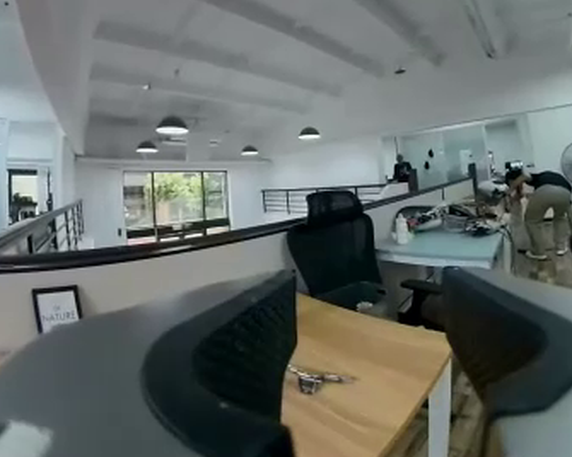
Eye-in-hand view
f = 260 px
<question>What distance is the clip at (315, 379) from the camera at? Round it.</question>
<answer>24in</answer>
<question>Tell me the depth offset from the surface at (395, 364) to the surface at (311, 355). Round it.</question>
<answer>5in</answer>
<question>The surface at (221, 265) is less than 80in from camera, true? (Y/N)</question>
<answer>Y</answer>
